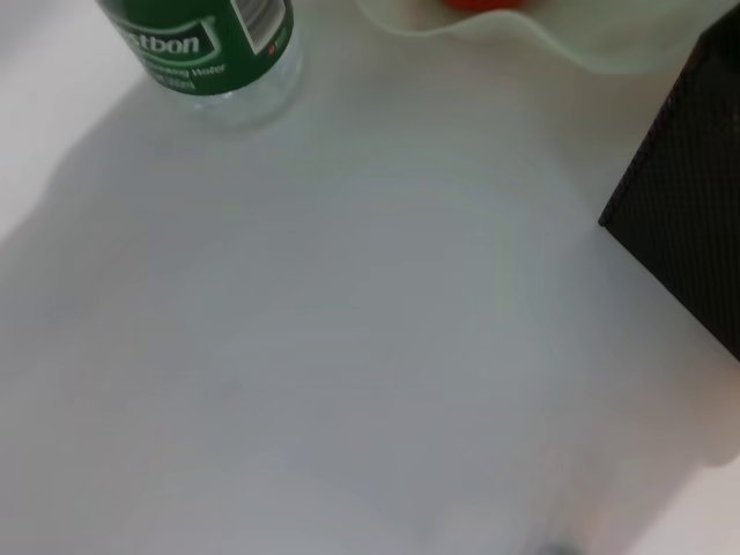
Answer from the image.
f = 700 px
The camera is separated from point (211, 79) by 243 mm.
Looking through the camera, point (23, 306) is about 264 mm away.
Out of point (187, 56) and point (200, 231), closest to the camera is point (187, 56).
The estimated depth of point (227, 520) from the camera is 234 mm.
The camera is separated from point (89, 444) by 246 mm.
Going straight from point (23, 306) to point (89, 444) covers 60 mm.
Point (80, 405) lies at roughly 251 mm from the camera.
